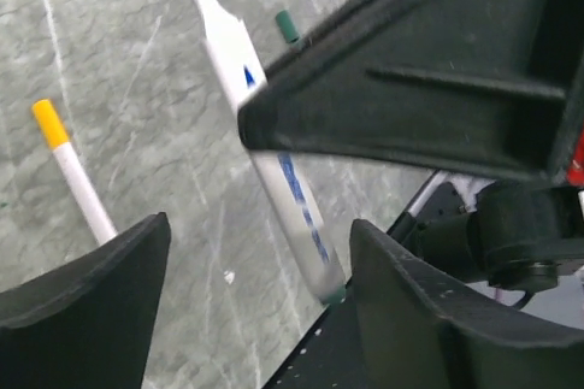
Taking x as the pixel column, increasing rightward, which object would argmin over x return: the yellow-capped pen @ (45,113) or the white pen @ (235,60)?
the yellow-capped pen
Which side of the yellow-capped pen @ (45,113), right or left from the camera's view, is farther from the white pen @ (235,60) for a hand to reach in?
left
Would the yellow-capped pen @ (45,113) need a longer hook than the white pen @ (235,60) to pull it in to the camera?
yes
